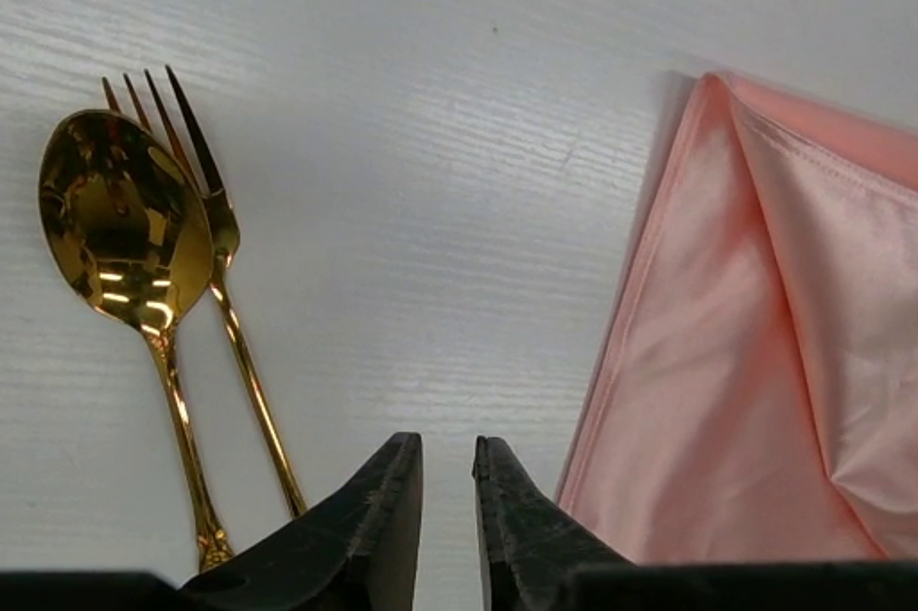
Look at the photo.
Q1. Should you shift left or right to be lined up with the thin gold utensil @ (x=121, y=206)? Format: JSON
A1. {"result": "left"}

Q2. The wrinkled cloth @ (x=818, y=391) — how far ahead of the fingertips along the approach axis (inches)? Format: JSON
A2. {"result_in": 4.5}

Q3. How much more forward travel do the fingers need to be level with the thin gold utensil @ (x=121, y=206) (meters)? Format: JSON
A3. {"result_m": 0.065}

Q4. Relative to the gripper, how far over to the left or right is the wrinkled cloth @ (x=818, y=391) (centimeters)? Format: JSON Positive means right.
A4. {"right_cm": 16.5}

